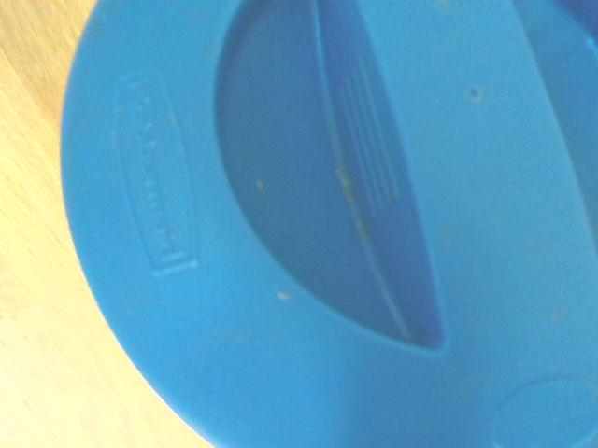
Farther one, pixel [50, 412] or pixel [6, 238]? pixel [50, 412]
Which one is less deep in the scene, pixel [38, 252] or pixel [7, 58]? pixel [7, 58]
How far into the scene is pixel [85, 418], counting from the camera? 15.6 inches
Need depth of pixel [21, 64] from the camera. 11.4 inches
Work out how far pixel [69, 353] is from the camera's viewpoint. 14.6 inches
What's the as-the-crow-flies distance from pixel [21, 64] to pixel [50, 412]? 9.1 inches
